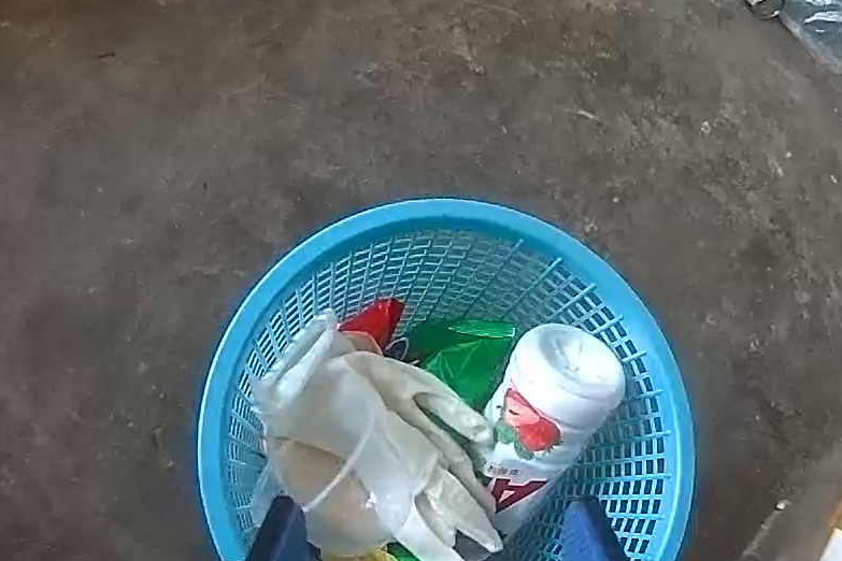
To carry something from the white bottle located at (551, 404) over to the white glove, which direction in the camera image does the arm travel, left or right?

left

Between the claim that the white bottle located at (551, 404) is further left than the white glove and the claim that the white glove is further left than the white bottle located at (551, 404), which is correct, the second claim or the first claim?

the second claim

